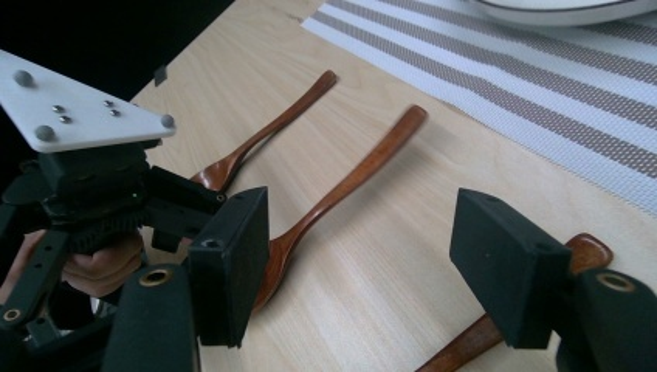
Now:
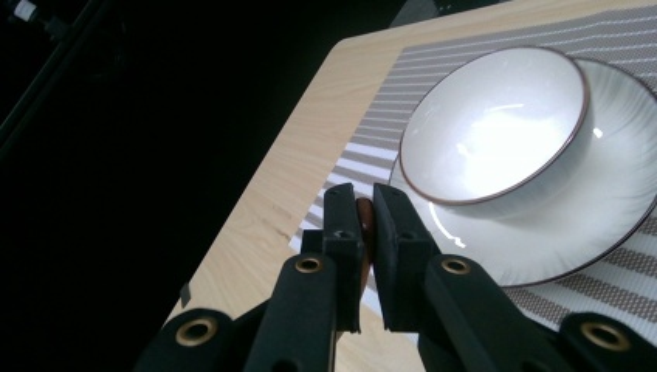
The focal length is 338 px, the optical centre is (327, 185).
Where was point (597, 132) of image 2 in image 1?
out of view
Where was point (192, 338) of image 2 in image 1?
on the gripper
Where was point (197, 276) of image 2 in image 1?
[178, 60]
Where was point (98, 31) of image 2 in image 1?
out of view
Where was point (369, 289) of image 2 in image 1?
[392, 56]
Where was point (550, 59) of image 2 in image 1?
out of view
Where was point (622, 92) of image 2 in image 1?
out of view
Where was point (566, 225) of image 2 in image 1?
out of view
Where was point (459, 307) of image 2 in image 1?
on the gripper
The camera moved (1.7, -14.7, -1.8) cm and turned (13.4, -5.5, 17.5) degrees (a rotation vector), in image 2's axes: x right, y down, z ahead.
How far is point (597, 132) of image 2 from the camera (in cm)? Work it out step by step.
In image 1: out of view, so can't triangulate
Estimated depth ≈ 22.2 cm
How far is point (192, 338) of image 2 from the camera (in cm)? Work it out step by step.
In image 1: it moves with the camera, so can't triangulate
Estimated depth ≈ 5.2 cm
